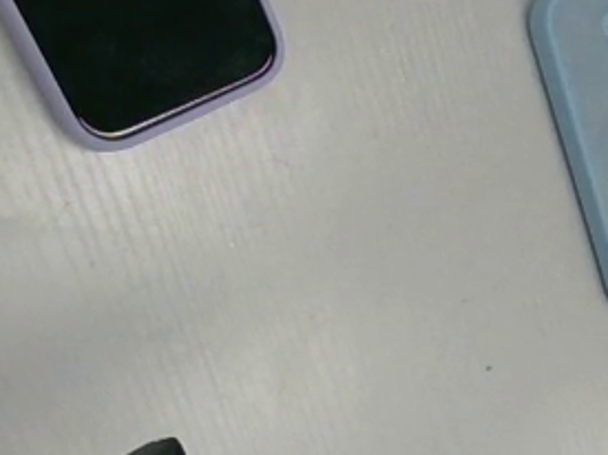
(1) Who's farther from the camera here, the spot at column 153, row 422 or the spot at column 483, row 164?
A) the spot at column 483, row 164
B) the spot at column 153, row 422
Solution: A
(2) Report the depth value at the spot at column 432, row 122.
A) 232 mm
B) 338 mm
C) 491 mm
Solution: B
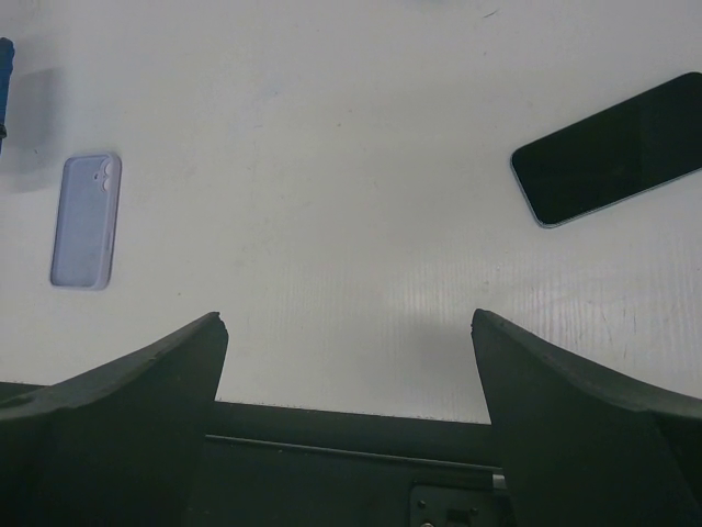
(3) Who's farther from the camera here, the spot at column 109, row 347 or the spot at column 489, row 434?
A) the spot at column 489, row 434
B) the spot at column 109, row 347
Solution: B
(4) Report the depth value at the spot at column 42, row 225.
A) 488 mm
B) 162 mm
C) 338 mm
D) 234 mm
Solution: A
